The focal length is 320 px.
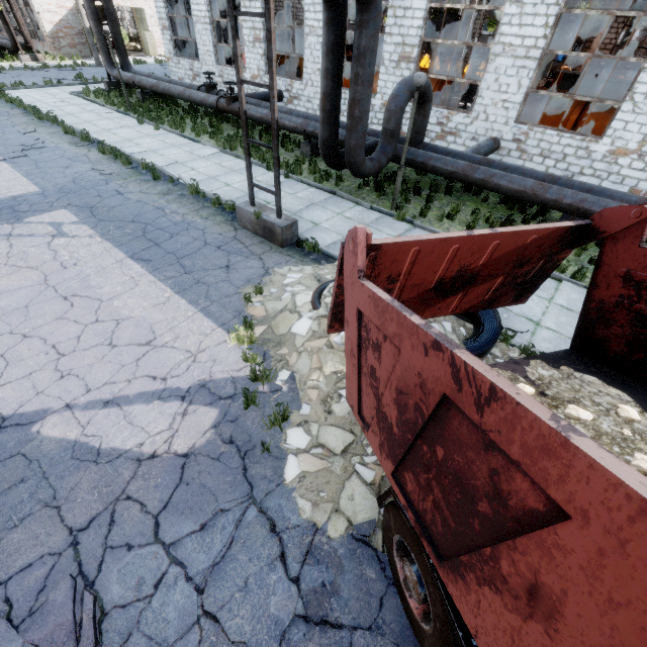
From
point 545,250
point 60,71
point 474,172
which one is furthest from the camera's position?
point 60,71

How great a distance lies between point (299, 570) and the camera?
351cm

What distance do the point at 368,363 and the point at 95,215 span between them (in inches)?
385

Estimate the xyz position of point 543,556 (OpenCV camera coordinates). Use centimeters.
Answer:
(79, 83, 116)

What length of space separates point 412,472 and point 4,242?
413 inches

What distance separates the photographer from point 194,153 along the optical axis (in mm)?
13227

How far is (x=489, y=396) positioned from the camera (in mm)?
1310

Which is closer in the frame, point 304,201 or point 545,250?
point 545,250

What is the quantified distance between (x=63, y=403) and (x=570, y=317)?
30.8 feet

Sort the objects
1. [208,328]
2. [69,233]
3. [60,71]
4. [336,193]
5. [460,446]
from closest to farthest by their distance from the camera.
[460,446] → [208,328] → [69,233] → [336,193] → [60,71]

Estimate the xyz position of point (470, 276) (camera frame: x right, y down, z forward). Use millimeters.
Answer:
(1760, -563, 3871)

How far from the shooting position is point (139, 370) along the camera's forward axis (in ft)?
17.4

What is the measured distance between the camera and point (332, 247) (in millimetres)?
8430

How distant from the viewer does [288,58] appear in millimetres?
21031

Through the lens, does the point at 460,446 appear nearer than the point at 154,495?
Yes

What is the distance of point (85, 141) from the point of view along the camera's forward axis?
1351cm

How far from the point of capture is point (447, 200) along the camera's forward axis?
36.2 feet

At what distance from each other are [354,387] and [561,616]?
2144 millimetres

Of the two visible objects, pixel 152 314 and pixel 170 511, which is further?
pixel 152 314

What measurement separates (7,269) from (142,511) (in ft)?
21.9

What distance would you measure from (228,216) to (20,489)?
7.52 m

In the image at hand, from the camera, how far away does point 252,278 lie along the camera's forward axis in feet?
23.9

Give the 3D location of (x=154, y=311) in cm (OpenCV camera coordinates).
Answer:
(-331, -23, 633)
